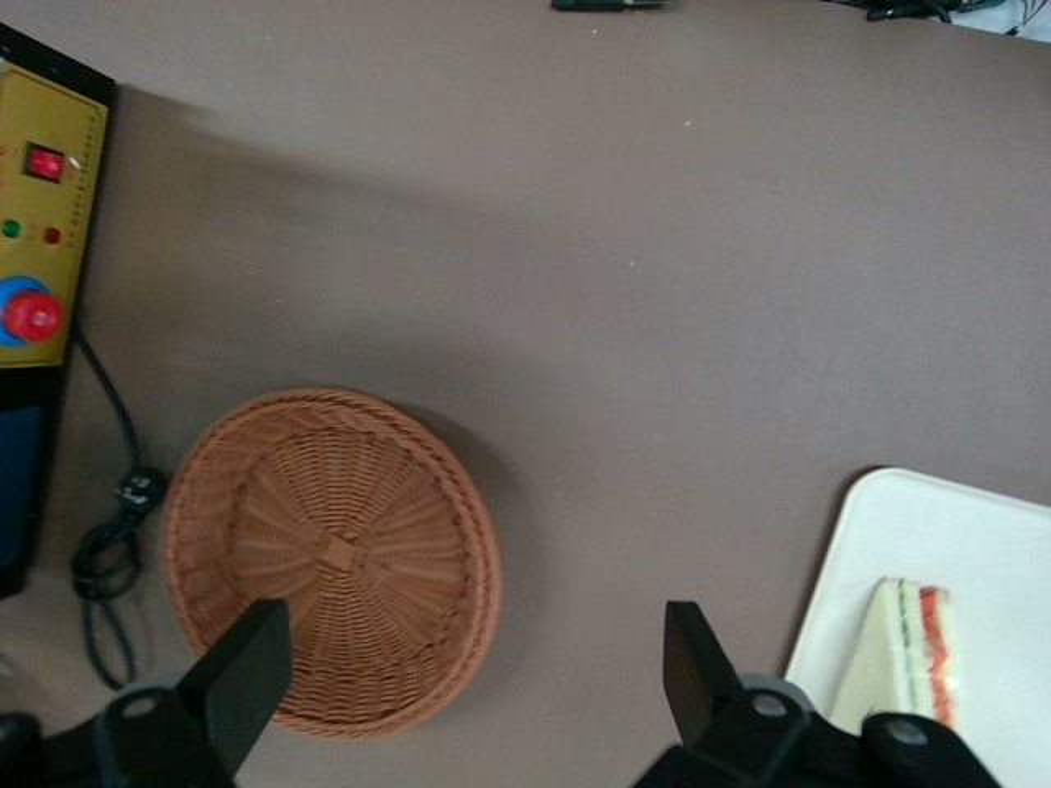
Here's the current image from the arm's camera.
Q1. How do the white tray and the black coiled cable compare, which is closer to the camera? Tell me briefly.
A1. Looks like the white tray.

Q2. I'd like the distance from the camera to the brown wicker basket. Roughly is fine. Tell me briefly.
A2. Around 543 millimeters.

